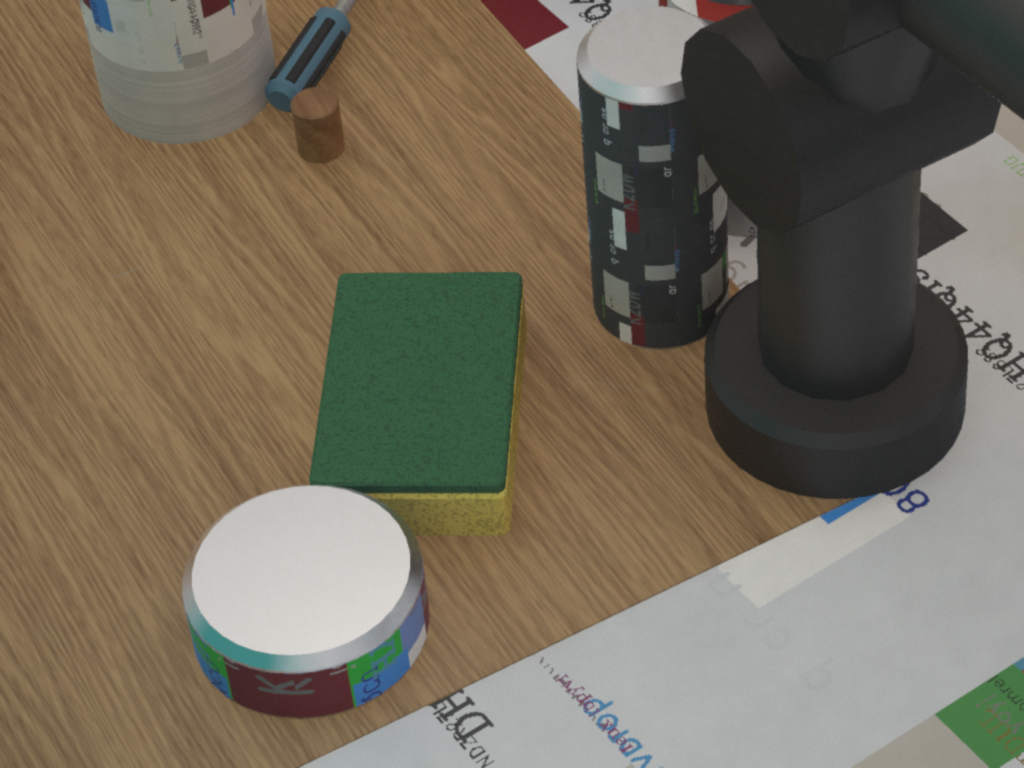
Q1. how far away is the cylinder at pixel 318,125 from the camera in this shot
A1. about 122.2 centimetres

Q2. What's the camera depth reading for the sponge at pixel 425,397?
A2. about 110.0 centimetres

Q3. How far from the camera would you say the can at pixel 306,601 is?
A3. about 103.1 centimetres

